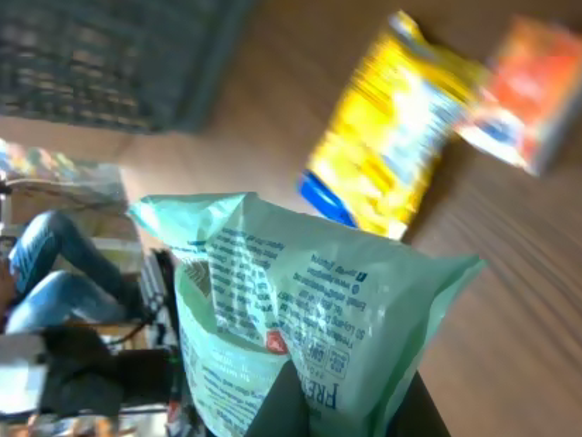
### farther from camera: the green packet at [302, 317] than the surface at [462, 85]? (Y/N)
N.

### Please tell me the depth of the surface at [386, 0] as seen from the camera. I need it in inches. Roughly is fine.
15 inches.

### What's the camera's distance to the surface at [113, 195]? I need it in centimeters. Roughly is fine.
257 centimeters.

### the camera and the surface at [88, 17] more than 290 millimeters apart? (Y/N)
Y.

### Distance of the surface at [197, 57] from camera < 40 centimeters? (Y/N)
N.

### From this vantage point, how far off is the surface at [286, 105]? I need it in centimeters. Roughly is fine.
49 centimeters.

